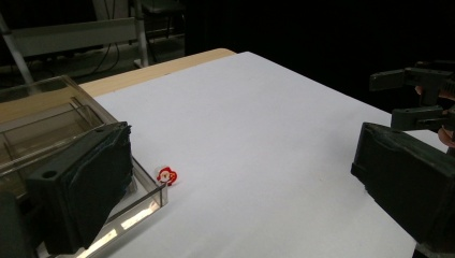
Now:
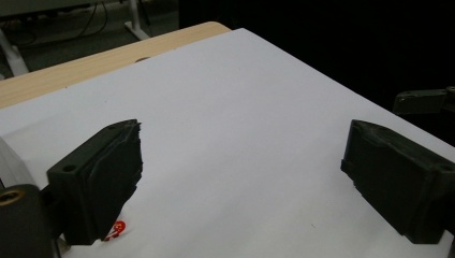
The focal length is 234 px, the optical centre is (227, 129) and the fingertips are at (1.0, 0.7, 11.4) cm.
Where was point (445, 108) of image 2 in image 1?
[407, 83]
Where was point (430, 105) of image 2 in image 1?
[397, 80]
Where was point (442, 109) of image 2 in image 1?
[404, 84]
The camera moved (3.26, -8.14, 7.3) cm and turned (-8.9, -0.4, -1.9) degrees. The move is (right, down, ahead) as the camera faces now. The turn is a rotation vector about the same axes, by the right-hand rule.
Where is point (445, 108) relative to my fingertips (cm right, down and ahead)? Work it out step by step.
In image 1: (407, 83)
Lens distortion: small
With the camera's turn undone = (407, 83) rotated by (8.9, 0.4, 1.9) degrees = (419, 50)
Disparity in y = 50 - 108 = -58 px
Pixels from centre = 50 - 129 = -79 px
Depth = (focal length * move down - pixels from centre * move ahead) / disparity = (234 * (-8.14) - (-79) * 7.3) / (-58) = (-1904.76 - (-576.7)) / (-58) = -1328.06 / (-58) = 22.9 cm
Right of the camera ≈ 21.6 cm
Down from the camera ≈ -2.1 cm
From the fingertips = (right, down, depth) - fingertips = (21.6, -2.1, 22.9) - (1.0, 0.7, 11.4) = (20.6, -2.8, 11.5) cm
Between the fingers? no
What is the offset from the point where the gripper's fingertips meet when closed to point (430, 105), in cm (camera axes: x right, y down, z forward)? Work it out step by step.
In image 1: (397, 80)
Lens distortion: small
With the camera's turn undone = (397, 80) rotated by (8.9, 0.4, 1.9) degrees = (409, 46)
Disparity in y = 46 - 105 = -59 px
Pixels from centre = 46 - 129 = -83 px
Depth = (focal length * move down - pixels from centre * move ahead) / disparity = (234 * (-8.14) - (-83) * 7.3) / (-59) = (-1904.76 - (-605.9)) / (-59) = -1298.86 / (-59) = 22.0 cm
Right of the camera ≈ 19.4 cm
Down from the camera ≈ -2.2 cm
From the fingertips = (right, down, depth) - fingertips = (19.4, -2.2, 22.0) - (1.0, 0.7, 11.4) = (18.4, -2.9, 10.6) cm
Between the fingers? no
